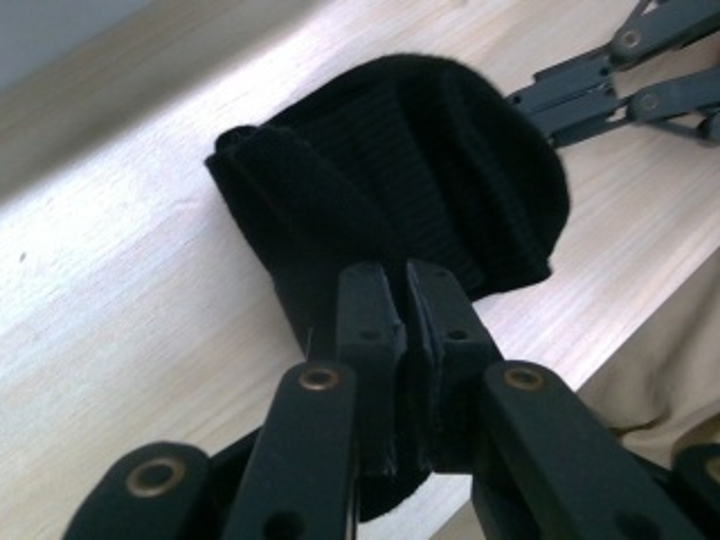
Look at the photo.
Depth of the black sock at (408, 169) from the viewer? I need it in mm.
Around 144 mm.
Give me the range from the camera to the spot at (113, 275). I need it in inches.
Around 5.8 in.
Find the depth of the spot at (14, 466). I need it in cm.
Around 13.9 cm.
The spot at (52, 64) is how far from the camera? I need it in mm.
Around 142 mm.
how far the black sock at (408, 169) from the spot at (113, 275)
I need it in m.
Around 0.096 m.
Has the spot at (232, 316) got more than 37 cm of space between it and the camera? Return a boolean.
False
